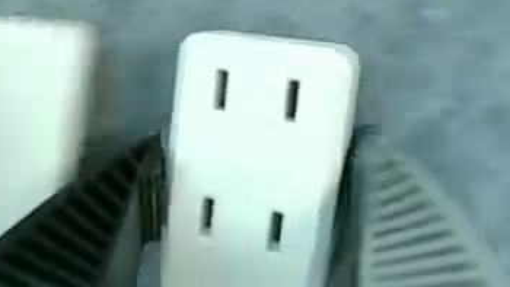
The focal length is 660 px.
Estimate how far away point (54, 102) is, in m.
0.114
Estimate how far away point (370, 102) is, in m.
0.118
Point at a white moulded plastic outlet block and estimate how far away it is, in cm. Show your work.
Position in the image: (264, 105)
Opposite edges: (170, 183), (335, 202)
Span in pixels = √((335 − 170)² + (202 − 183)²) = 166 px
True span ≈ 2.9 cm
Depth = focal length × true span / span in pixels = 660 × 2.9 / 166 = 11.5 cm
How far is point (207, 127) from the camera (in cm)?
11.5
